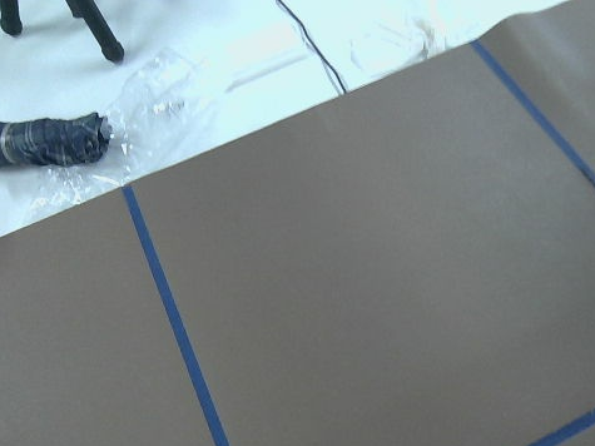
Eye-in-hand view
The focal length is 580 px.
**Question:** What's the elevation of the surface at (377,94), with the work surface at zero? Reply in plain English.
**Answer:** Its height is 0mm.

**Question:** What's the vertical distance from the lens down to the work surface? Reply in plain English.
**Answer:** The camera is at 452mm.

